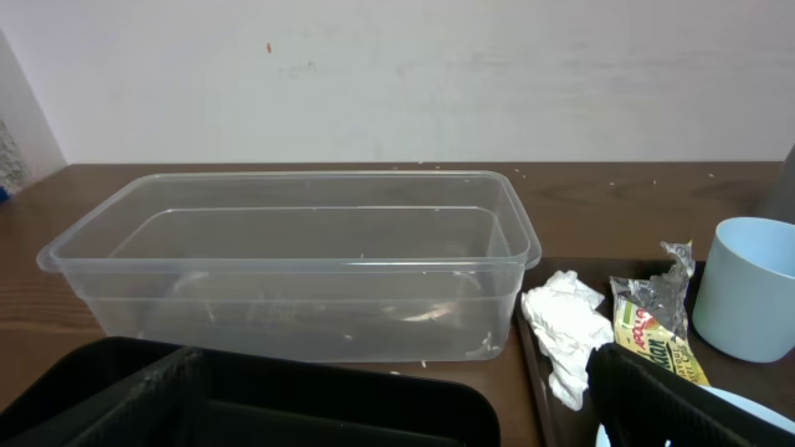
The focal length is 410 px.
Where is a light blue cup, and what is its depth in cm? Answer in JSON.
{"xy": [743, 312], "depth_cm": 26.6}
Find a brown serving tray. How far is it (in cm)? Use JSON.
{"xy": [758, 380], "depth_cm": 27.4}
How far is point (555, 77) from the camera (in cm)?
54.4
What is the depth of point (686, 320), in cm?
30.3
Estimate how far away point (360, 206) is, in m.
0.359
